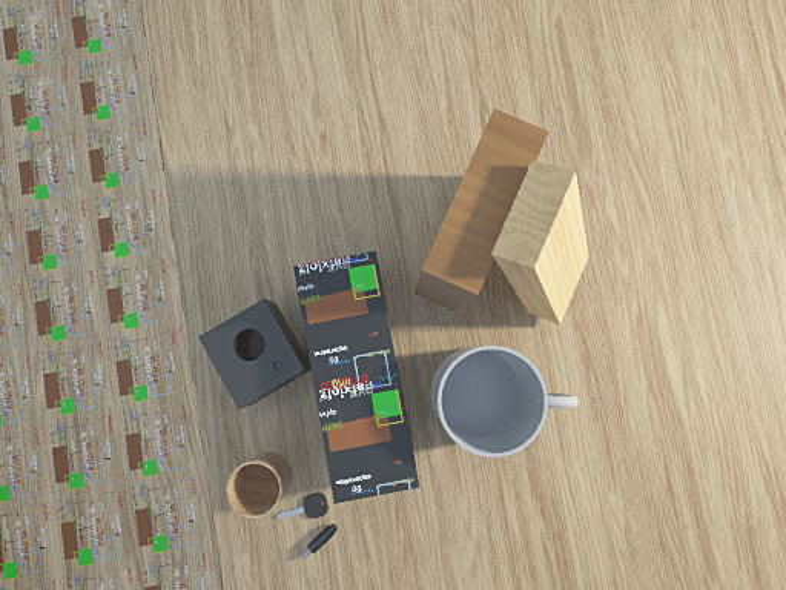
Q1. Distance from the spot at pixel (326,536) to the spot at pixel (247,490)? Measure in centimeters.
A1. 8.8

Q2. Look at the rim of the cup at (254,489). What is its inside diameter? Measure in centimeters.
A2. 4.5

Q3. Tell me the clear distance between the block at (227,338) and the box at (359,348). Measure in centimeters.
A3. 0.8

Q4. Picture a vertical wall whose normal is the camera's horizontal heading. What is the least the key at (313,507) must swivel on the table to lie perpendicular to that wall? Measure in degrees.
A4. 77

